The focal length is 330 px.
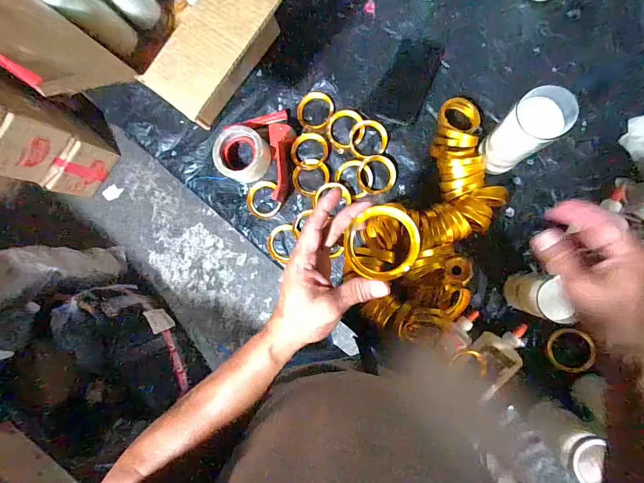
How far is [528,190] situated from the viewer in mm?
588

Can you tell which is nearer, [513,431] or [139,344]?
[513,431]

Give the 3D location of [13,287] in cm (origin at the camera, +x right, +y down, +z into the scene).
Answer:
(-99.3, 14.8, 106.8)

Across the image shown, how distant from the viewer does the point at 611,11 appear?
1.843 ft

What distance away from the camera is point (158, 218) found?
4.809 feet

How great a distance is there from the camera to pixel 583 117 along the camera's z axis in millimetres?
574

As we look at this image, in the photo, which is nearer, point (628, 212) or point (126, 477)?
point (126, 477)

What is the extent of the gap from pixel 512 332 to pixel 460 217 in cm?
22.0

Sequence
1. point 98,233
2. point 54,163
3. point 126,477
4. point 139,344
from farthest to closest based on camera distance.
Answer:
point 98,233 → point 54,163 → point 139,344 → point 126,477

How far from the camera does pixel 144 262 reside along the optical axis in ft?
4.842

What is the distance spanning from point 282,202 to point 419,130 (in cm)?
29.4

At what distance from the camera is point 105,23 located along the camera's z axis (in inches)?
24.87

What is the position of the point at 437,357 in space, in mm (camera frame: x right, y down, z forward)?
(199, 200, 574)

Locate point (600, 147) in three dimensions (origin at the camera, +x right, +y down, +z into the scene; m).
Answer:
(0.471, -0.160, 0.562)

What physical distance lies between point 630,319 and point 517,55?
51.5cm

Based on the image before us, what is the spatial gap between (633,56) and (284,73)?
605 millimetres

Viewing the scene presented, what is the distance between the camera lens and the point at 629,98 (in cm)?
56.5

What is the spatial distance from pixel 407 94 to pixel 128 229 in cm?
137.0

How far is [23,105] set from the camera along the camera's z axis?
119.6 cm

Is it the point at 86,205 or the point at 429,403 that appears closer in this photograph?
the point at 429,403

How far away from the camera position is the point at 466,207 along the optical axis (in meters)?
0.553

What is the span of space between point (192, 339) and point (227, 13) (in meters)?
1.244

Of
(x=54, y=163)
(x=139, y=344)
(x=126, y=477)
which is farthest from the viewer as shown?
(x=54, y=163)
